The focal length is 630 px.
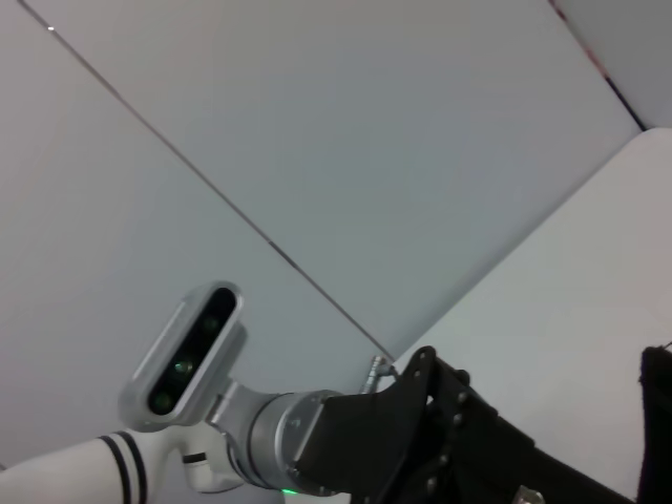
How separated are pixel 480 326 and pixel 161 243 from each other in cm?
35.8

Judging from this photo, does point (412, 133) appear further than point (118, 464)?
Yes

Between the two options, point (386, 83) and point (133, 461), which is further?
point (386, 83)

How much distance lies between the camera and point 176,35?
64.7cm

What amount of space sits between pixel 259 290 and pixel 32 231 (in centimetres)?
24.5

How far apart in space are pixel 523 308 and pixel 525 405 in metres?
0.13

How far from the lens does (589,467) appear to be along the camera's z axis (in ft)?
1.49

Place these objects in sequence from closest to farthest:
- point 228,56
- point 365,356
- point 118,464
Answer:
point 118,464, point 228,56, point 365,356

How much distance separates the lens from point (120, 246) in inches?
27.11

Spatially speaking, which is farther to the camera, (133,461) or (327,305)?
(327,305)

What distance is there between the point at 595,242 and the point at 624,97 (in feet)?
0.70

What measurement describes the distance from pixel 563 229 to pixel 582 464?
314 mm

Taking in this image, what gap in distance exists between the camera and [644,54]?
0.67 m

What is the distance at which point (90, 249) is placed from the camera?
683 millimetres

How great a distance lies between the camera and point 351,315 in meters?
0.77

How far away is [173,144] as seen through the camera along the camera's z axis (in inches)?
26.50

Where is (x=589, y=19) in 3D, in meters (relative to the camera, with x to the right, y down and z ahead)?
(0.268, -0.255, 0.700)

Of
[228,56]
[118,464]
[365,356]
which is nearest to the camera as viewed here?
[118,464]

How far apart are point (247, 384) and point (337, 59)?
15.24 inches

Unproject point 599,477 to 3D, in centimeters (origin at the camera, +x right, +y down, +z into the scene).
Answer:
(17.7, 15.5, 44.4)

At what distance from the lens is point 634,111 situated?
29.75 inches

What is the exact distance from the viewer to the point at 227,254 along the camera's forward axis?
715 millimetres

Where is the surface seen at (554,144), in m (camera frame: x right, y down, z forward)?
(0.252, -0.130, 0.761)
